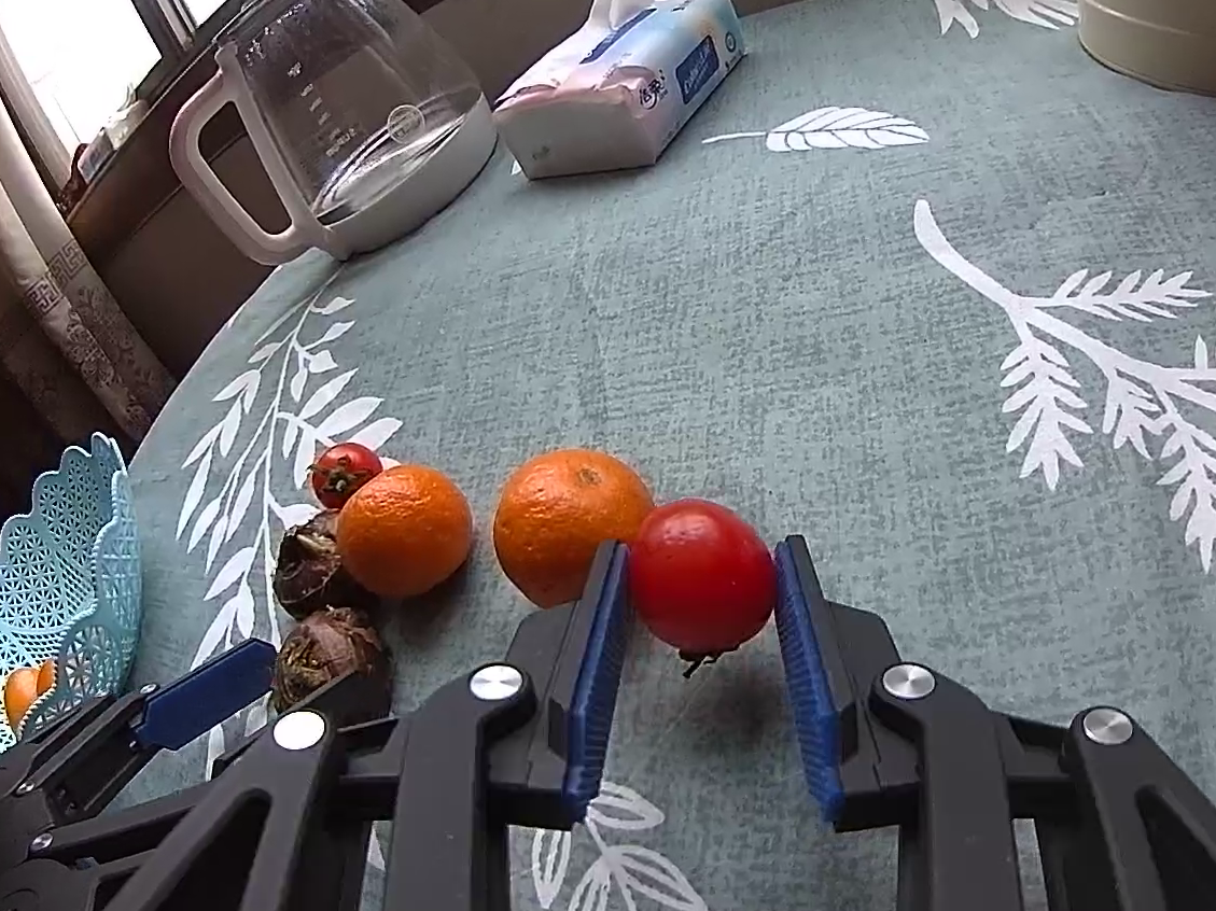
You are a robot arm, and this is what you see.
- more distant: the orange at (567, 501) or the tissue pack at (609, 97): The tissue pack
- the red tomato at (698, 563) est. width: 0.026 meters
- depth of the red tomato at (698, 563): 0.110 meters
